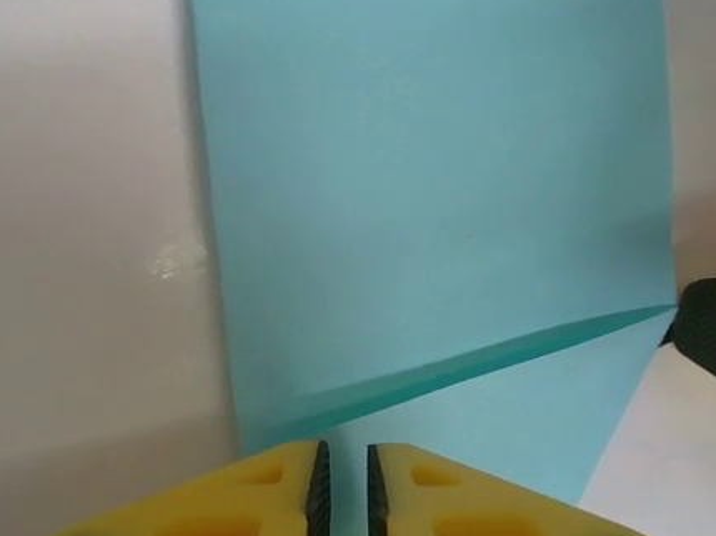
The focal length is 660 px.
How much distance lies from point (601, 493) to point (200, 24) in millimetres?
120

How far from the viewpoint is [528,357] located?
0.130 m

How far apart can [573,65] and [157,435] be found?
0.106 meters

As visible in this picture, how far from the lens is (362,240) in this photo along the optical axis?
114mm

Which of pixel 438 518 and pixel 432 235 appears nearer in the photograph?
pixel 438 518

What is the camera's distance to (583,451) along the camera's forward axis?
137 mm

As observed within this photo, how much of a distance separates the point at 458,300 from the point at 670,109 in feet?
0.229

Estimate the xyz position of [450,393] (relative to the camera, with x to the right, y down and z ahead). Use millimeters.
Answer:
(17, 23, 122)

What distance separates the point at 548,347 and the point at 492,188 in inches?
1.32

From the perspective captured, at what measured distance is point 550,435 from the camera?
0.133 meters

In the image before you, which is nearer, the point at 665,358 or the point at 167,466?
the point at 167,466

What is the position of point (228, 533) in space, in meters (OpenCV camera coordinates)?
(-0.014, 0.029, 0.072)

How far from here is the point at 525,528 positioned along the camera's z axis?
0.071 metres

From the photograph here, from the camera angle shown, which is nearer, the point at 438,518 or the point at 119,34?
the point at 438,518

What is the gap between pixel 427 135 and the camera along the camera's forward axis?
0.391ft

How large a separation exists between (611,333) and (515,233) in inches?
1.25

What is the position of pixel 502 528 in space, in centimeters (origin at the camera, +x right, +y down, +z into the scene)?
(1.5, 2.8, 7.2)

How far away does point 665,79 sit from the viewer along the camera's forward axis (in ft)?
0.477

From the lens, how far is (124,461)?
99 millimetres

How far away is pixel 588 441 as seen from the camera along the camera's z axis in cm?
13.7

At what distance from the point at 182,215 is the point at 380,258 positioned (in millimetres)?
35

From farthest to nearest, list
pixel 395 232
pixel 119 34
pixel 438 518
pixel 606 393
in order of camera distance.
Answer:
pixel 606 393, pixel 395 232, pixel 119 34, pixel 438 518

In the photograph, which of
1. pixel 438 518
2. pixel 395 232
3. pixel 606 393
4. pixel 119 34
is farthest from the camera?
pixel 606 393
